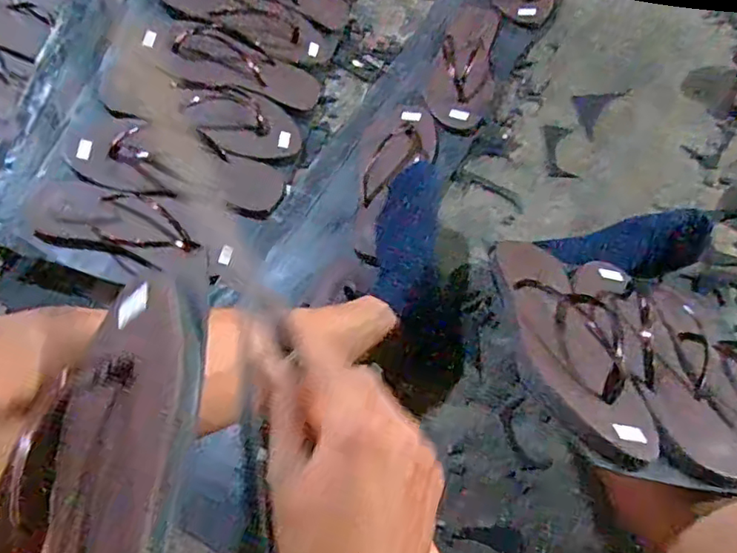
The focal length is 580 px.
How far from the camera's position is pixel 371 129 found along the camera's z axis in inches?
31.18

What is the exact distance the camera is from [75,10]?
0.770 metres

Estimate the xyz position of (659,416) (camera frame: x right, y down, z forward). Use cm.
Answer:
(21.4, 10.3, 42.5)

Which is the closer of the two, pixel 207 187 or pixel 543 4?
pixel 207 187

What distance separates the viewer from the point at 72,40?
2.457ft

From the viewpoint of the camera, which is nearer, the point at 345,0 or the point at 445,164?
the point at 445,164

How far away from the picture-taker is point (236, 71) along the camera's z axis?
2.557ft

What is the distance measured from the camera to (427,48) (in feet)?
2.794

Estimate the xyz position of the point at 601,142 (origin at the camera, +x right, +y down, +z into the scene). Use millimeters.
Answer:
(313, -180, 774)

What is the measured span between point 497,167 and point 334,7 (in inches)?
14.64

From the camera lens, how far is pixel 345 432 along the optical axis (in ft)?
0.883

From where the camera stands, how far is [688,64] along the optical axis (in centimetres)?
82.8

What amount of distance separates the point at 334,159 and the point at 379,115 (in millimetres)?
104

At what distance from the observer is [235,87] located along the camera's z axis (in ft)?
2.531

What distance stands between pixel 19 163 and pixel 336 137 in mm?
383

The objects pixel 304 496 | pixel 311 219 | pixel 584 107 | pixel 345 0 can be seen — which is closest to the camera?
pixel 304 496

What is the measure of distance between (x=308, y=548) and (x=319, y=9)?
0.809 m

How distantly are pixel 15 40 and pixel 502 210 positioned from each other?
65.1 centimetres

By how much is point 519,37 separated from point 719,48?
0.291 metres

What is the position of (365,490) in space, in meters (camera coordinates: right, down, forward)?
(-0.001, 0.096, 0.263)

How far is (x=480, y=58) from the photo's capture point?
81.7cm

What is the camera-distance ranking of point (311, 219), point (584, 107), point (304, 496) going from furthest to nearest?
point (584, 107) → point (311, 219) → point (304, 496)

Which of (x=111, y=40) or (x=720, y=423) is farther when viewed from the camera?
(x=111, y=40)
